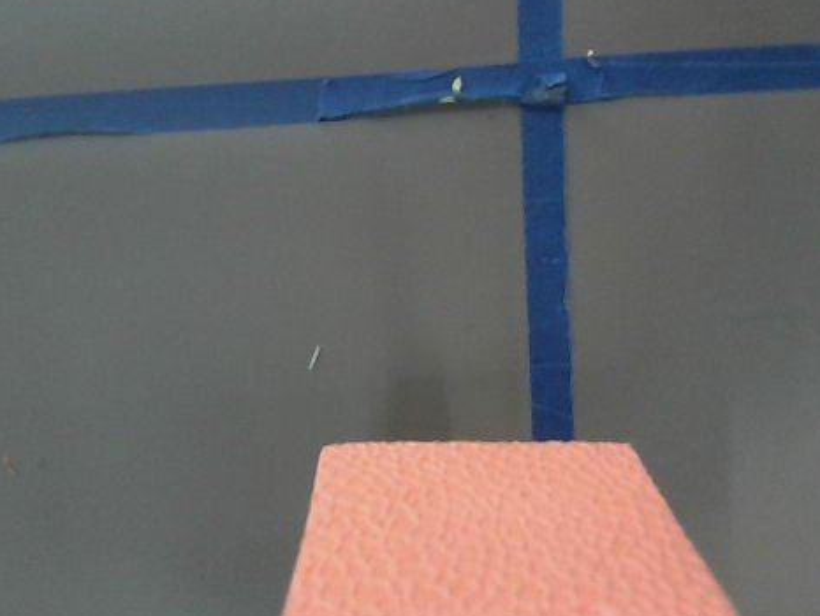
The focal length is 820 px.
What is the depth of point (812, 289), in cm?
18.9
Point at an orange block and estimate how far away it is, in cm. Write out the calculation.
Position in the image: (507, 574)
Edge pixels: (285, 604), (731, 604)
Span in pixels = 731 - 285 = 446 px
Actual span ≈ 6.2 cm
Distance = focal length × actual span / span in pixels = 820 × 6.2 / 446 = 11.4 cm
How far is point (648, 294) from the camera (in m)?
0.19
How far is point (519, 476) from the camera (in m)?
0.15
